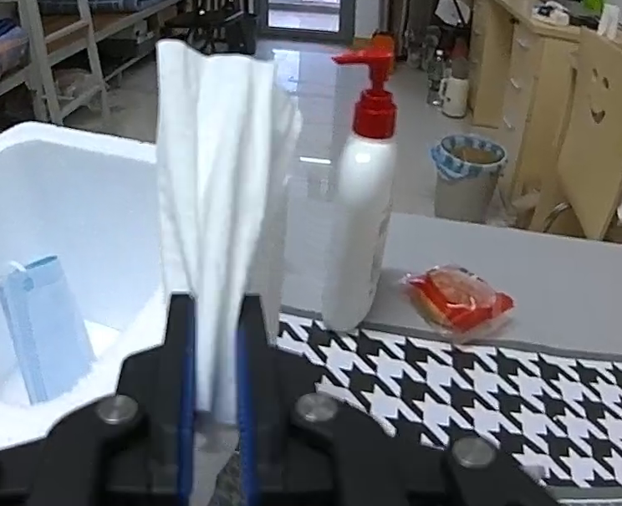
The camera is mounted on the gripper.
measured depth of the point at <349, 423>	8.0 cm
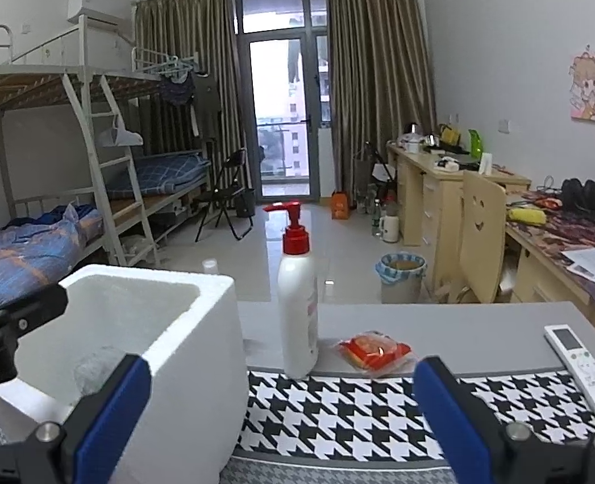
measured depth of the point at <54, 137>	241.8 cm
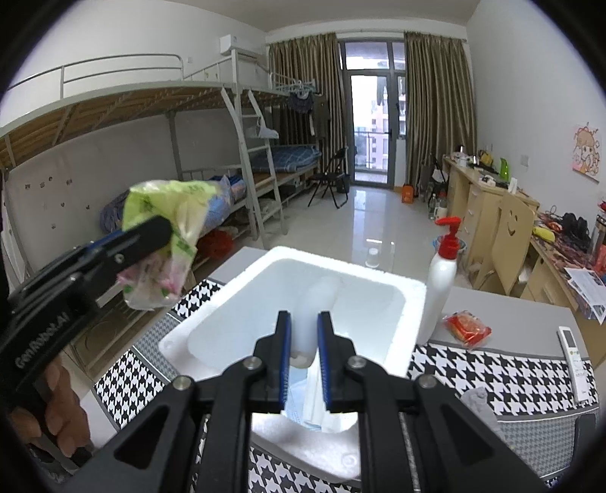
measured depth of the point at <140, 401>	23.5 cm
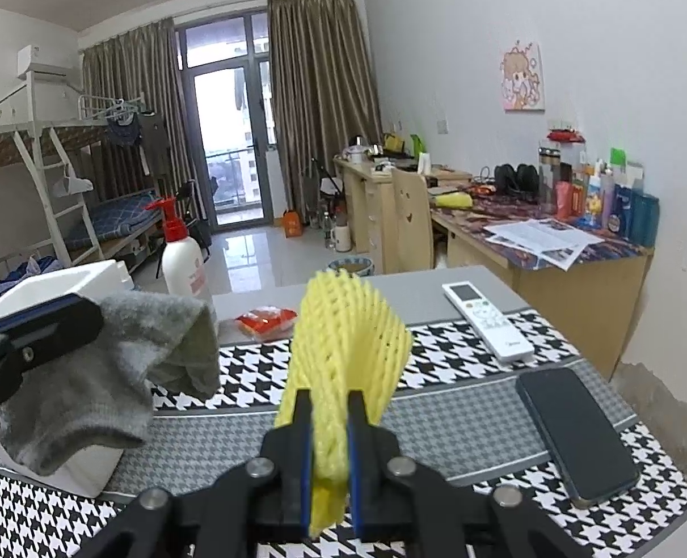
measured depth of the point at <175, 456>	26.5 cm
